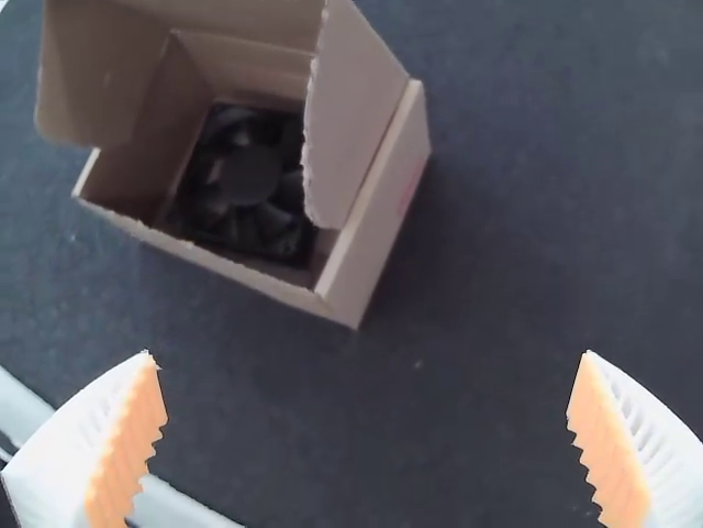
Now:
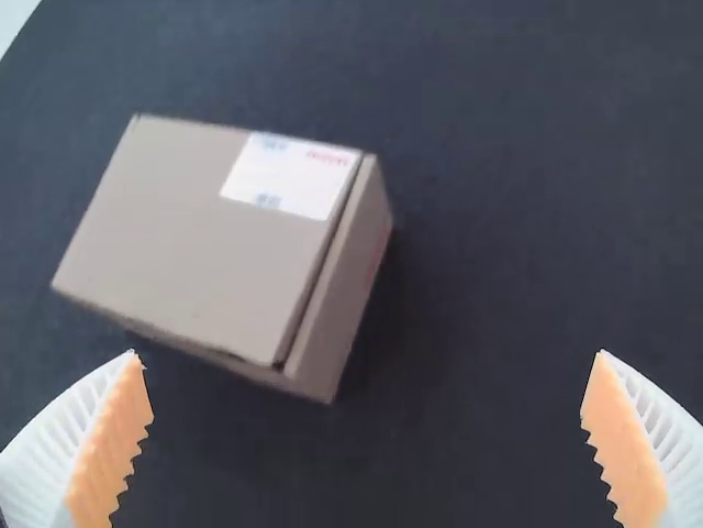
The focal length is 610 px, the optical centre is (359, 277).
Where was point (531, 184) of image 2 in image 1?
[571, 125]
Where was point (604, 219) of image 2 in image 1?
[641, 169]
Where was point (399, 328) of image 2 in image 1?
[429, 258]
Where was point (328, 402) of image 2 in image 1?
[355, 327]
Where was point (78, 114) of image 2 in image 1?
hidden
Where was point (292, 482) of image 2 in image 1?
[310, 411]
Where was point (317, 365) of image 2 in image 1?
[347, 293]
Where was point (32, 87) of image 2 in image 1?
out of view
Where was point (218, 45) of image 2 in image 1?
out of view
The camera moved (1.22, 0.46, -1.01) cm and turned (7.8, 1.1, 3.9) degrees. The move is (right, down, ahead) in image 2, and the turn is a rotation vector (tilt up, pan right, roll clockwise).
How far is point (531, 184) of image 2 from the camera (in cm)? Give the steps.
In image 1: (571, 125)
Lens distortion: too large to triangulate
Depth ≈ 40.3 cm
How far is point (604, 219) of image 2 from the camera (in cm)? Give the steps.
In image 1: (641, 169)
Lens distortion: too large to triangulate
Depth ≈ 38.5 cm
